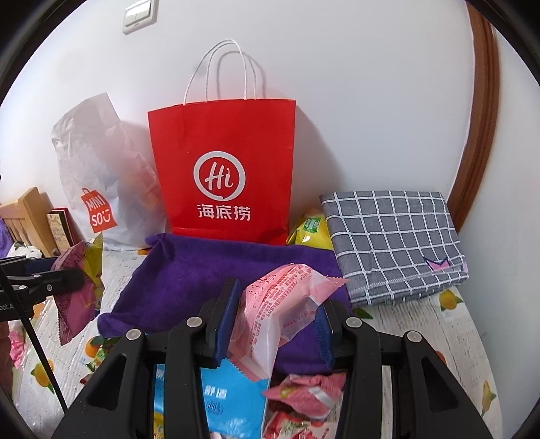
Estimate, in the real 3D scene, the distance from the yellow bag at (308, 230) to the purple towel at (189, 269). Measure in cm.
Answer:
Approx. 22.8 cm
Estimate, in the real 3D scene, the distance from pixel (243, 222) to the folded grey checked cloth at (391, 243). Measure in cm.
Answer:
Approx. 27.9 cm
Estimate, in the real 3D scene, the distance from the light pink snack packet at (280, 310) to pixel (189, 127). Measure in cm.
Answer:
Approx. 27.9 cm
Estimate, in the real 3D scene, the distance from pixel (349, 157) to the blue box at (233, 398). Measure in cm.
Answer:
Approx. 43.7 cm
